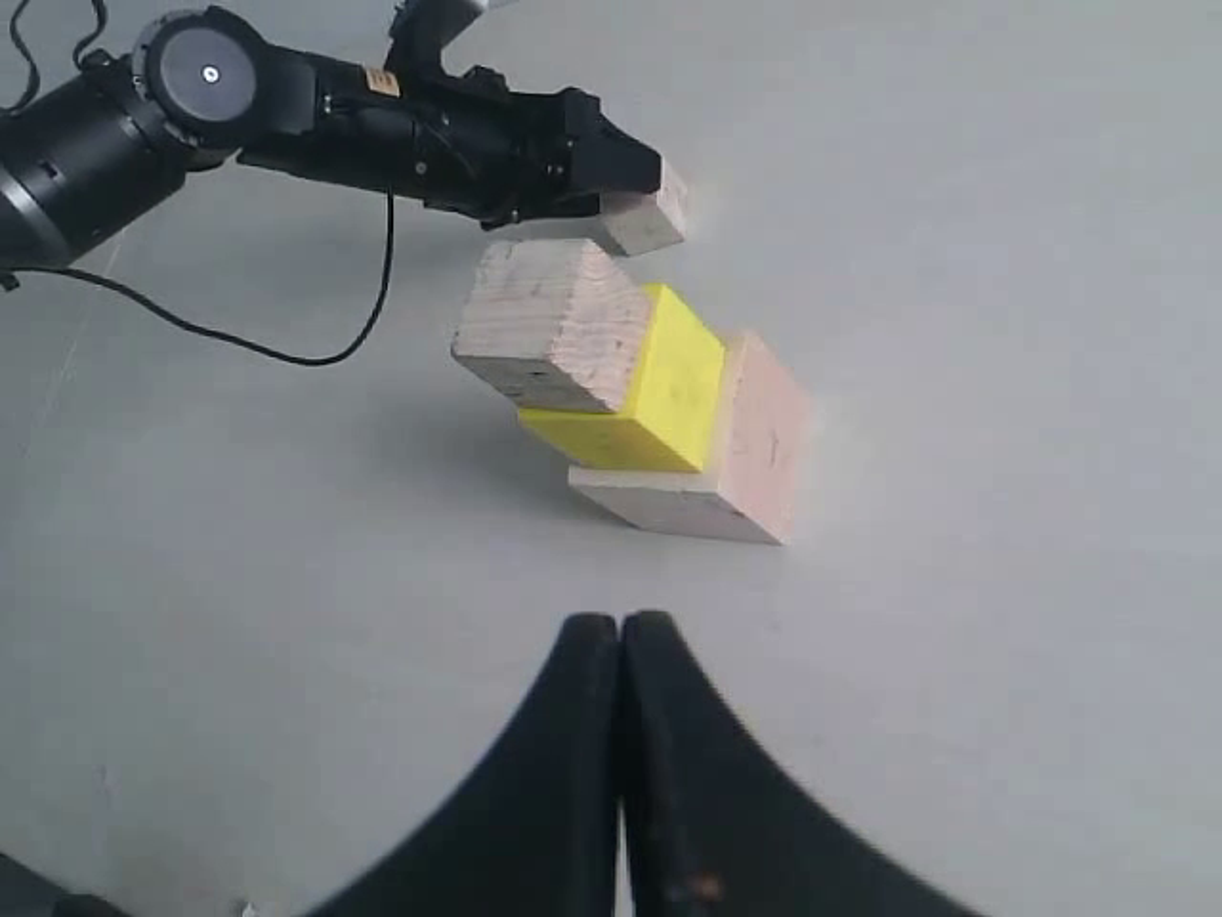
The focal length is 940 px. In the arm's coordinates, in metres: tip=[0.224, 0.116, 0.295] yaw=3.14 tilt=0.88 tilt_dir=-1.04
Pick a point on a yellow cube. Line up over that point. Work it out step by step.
Yellow cube: pixel (659, 430)
Spot straight below the gripper: (1017, 765)
Error right in the image ≈ -0.097 m
Error up in the image ≈ 0.120 m
Image right, in the arm's axes = (cos(yaw), sin(yaw)) = (cos(3.14), sin(3.14)) = (-1.000, 0.002)
Image up, in the arm's axes = (-sin(yaw), cos(yaw)) = (-0.002, -1.000)
Move = error right × image right + error up × image up = -0.097 × (-1.000, 0.002) + 0.120 × (-0.002, -1.000) = (0.097, -0.120) m
Target = tip + move = (0.224, 0.116) + (0.097, -0.120) = (0.321, -0.004) m
Length of the move = √(0.097² + (-0.120)²) = 0.154 m
Lined up before the move (within 0.02 m)? 0.154 ≥ 0.02, so no
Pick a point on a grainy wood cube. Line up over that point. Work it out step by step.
Grainy wood cube: pixel (554, 325)
Spot straight below the gripper: (1017, 765)
Error right in the image ≈ -0.103 m
Error up in the image ≈ 0.138 m
Image right, in the arm's axes = (cos(yaw), sin(yaw)) = (cos(3.14), sin(3.14)) = (-1.000, 0.002)
Image up, in the arm's axes = (-sin(yaw), cos(yaw)) = (-0.002, -1.000)
Move = error right × image right + error up × image up = -0.103 × (-1.000, 0.002) + 0.138 × (-0.002, -1.000) = (0.103, -0.138) m
Target = tip + move = (0.224, 0.116) + (0.103, -0.138) = (0.327, -0.022) m
Length of the move = √(0.103² + (-0.138)²) = 0.172 m
Lined up before the move (within 0.02 m)? 0.172 ≥ 0.02, so no
